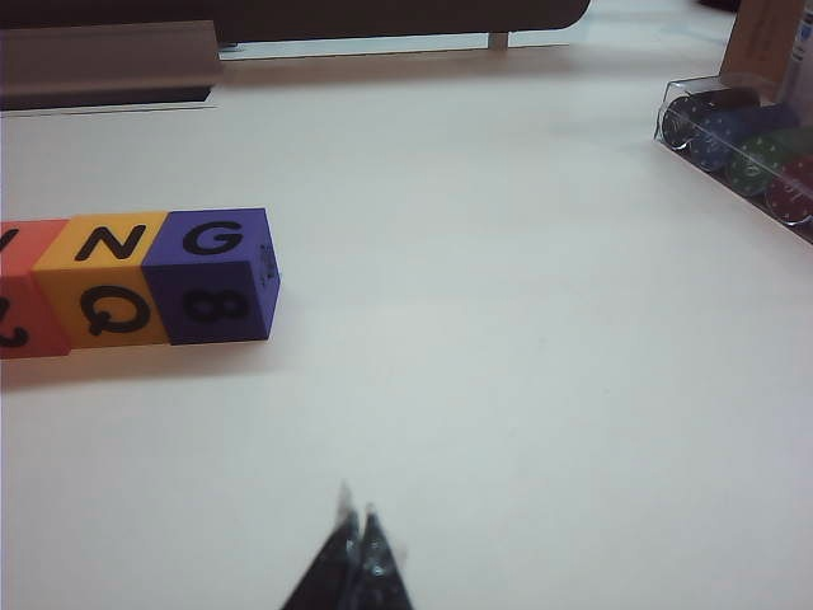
- jaw tip to the purple block located at (210, 261) distance: 8 inches.
